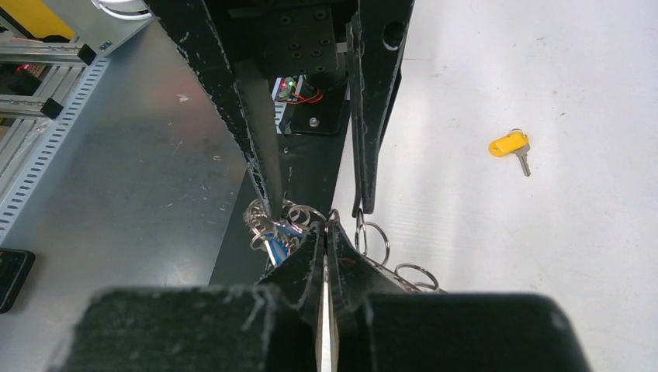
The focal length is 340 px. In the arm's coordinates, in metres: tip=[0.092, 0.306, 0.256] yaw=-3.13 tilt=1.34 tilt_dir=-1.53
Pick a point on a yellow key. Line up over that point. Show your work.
Yellow key: at (506, 145)
Going straight down, the gripper lands at: (362, 302)
Offset right in the picture ~ 0.185 m
Offset up in the picture ~ 0.176 m
Picture right, in the arm's axes = (cos(yaw), sin(yaw)) = (cos(-3.13), sin(-3.13)) = (-1.000, -0.012)
Picture up, in the arm's axes = (-sin(yaw), cos(yaw)) = (0.012, -1.000)
Move = offset right * picture right + offset up * picture up = 0.185 * (-1.000, -0.012) + 0.176 * (0.012, -1.000) = (-0.183, -0.178) m
New position = tip + move = (0.092, 0.306) + (-0.183, -0.178) = (-0.091, 0.128) m
Length of the move = sqrt((-0.183)**2 + (-0.178)**2) = 0.255 m
Lined up already (within 0.02 m)? 0.255 >= 0.02, so no
